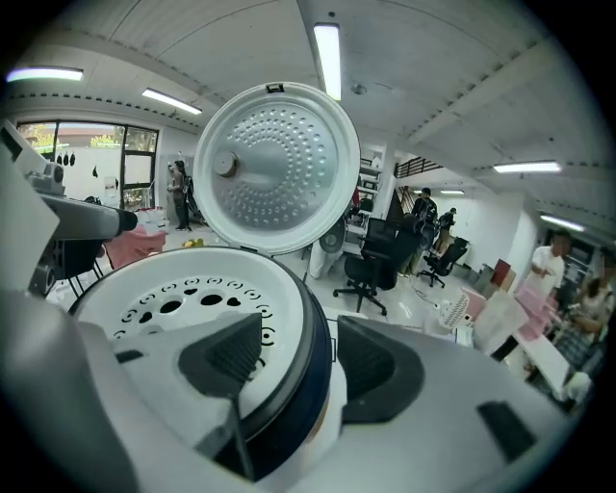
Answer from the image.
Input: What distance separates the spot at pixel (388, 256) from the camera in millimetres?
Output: Estimated at 1184 mm.
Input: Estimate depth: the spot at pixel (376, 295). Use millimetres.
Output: Somewhere near 1887 mm.
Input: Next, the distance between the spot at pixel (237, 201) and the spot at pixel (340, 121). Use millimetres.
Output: It comes to 189 mm.
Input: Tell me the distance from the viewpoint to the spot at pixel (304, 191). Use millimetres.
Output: Estimated at 195 mm.
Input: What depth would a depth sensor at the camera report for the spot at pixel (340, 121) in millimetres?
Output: Looks like 149 mm.
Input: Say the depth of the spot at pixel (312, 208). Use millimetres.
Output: About 198 mm.
